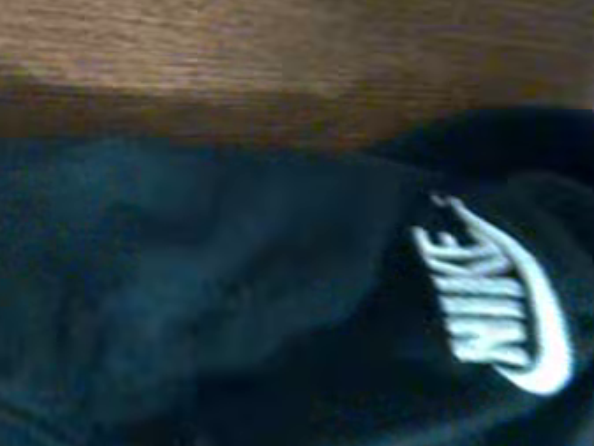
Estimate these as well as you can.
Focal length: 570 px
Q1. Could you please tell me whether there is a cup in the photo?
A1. No, there is no cup in view.

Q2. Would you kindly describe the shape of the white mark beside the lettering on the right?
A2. A curved, tapering swoosh

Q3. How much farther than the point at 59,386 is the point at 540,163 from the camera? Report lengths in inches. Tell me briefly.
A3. Around 1.5 inches deeper.

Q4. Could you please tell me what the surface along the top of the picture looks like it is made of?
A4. Brown wood

